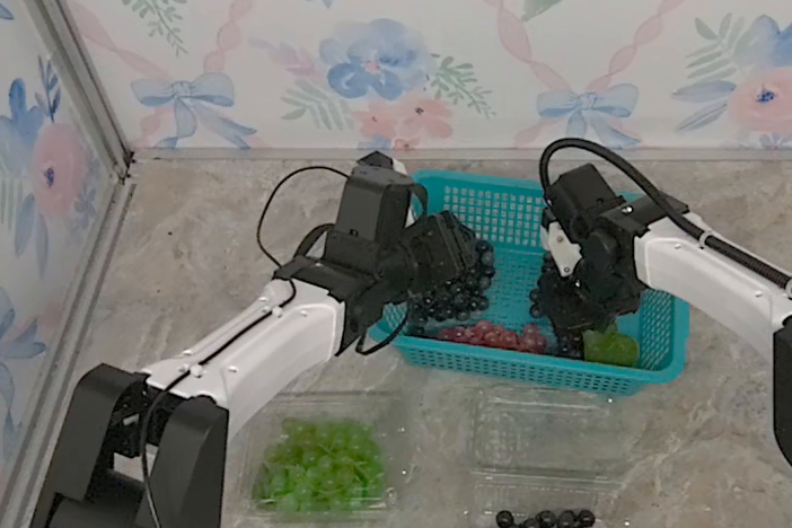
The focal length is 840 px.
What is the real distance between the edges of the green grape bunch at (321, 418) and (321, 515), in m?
0.097
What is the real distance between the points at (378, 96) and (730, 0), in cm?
48.6
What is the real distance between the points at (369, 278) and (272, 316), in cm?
12.3
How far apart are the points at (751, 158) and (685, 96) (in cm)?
14.7
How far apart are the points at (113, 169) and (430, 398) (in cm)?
62.4
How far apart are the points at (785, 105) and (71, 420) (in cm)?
102.9
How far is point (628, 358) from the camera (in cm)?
96.2
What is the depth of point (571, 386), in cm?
97.1
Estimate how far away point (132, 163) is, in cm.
125.1
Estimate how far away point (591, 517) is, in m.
0.883
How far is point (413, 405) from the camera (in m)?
0.982
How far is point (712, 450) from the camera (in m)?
0.949
